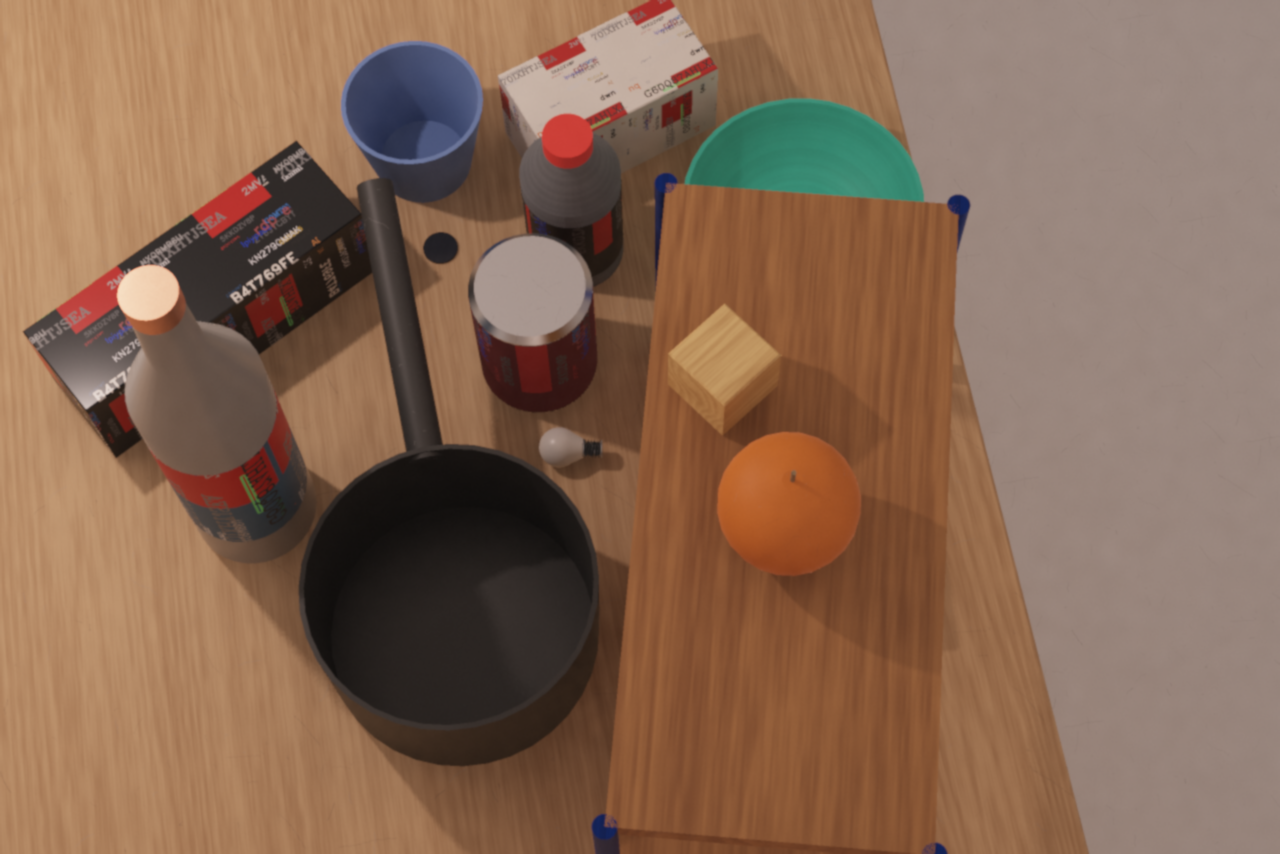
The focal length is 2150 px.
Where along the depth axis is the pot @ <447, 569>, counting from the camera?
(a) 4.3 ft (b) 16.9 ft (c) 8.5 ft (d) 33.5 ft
(a)

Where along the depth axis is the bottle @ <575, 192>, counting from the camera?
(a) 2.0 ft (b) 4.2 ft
(b)

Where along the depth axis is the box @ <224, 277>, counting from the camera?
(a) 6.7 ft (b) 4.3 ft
(b)

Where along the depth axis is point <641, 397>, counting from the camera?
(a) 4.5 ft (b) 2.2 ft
(a)

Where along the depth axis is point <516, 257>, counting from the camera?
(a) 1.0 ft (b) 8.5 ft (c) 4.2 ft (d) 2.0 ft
(c)

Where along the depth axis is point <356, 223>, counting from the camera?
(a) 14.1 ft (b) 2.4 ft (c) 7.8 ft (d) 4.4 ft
(d)

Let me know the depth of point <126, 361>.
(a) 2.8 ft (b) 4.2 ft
(b)

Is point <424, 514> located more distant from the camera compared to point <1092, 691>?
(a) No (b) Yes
(a)

